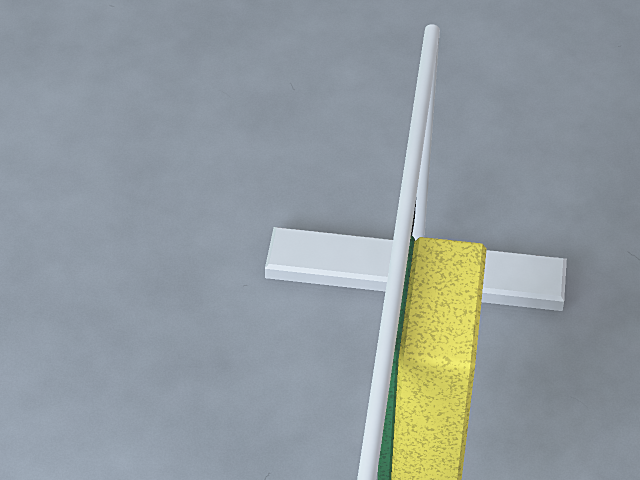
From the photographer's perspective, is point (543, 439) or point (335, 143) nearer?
point (543, 439)

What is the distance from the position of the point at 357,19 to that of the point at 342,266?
0.211m

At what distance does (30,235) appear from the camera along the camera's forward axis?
92.9cm

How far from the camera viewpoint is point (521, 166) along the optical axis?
3.162 feet

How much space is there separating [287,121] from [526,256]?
173 mm

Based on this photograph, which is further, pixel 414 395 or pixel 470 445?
pixel 470 445

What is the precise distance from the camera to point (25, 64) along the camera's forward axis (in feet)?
3.342

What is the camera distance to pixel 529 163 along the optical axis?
0.965m

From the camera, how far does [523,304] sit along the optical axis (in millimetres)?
893

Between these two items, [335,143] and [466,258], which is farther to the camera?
[335,143]

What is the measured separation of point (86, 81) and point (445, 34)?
22.2 cm

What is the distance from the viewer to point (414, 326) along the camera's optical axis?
67.3cm

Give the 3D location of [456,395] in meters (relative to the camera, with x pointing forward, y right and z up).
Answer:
(0.676, 0.055, -0.063)

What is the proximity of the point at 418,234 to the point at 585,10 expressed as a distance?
24.9cm

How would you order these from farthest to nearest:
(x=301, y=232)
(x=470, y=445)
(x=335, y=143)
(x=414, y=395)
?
(x=335, y=143)
(x=301, y=232)
(x=470, y=445)
(x=414, y=395)

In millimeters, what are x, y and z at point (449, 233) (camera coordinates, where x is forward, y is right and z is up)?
(930, 72, 4)

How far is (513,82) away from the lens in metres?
1.009

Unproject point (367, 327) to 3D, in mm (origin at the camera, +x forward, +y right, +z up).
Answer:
(888, 25, -46)

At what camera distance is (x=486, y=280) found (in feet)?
2.930

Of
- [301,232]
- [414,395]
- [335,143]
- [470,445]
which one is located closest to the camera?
[414,395]

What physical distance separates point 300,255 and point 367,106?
13.2 centimetres

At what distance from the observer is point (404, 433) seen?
27.62 inches
